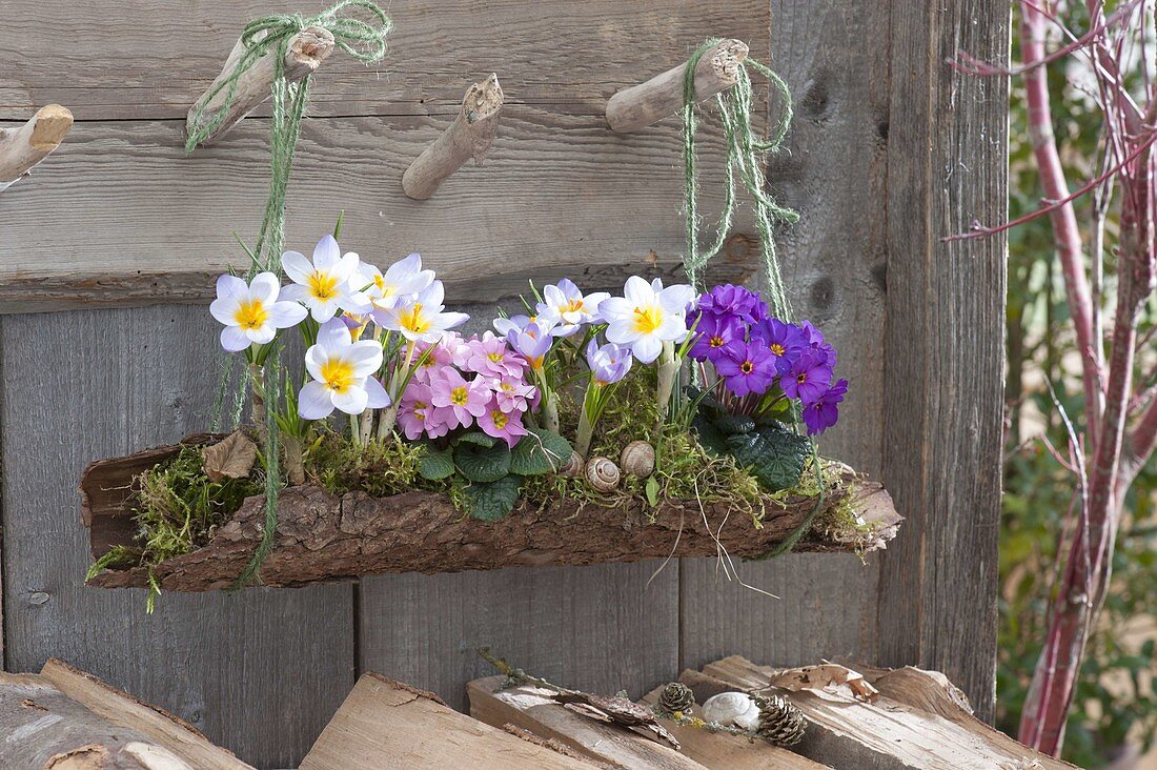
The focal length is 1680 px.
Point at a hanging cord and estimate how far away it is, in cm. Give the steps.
Position in the image: (759, 202)
Endpoints: (714, 38), (800, 539)
Span in the image = √((800 - 714)² + (539 - 38)²) = 508 px
Real span ≈ 32.0 cm
Distance = focal length · real span / span in the image = 1680 · 32.0 / 508 = 105.8 cm
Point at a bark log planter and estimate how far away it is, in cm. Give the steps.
Position in the image: (444, 533)
Endpoints: (92, 533), (895, 528)
Span in the image = √((895 - 92)² + (533 - 528)²) = 803 px
Real span ≈ 47.1 cm
Distance = focal length · real span / span in the image = 1680 · 47.1 / 803 = 98.5 cm
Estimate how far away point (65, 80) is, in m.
1.01
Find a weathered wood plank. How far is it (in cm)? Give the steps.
Position in the image: (524, 627)
Endpoints: (362, 629), (677, 624)
Span in the image = √((677 - 362)² + (629 - 624)²) = 315 px
Real span ≈ 22.0 cm
Distance = focal length · real span / span in the image = 1680 · 22.0 / 315 = 117.3 cm
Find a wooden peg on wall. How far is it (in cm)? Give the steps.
Position in the image: (259, 80)
Endpoints: (185, 128), (331, 33)
Span in the image = √((331 - 185)² + (128 - 33)²) = 174 px
Real span ≈ 9.6 cm
Distance = focal length · real span / span in the image = 1680 · 9.6 / 174 = 92.7 cm
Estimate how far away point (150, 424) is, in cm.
107.5
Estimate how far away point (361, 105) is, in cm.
107.6
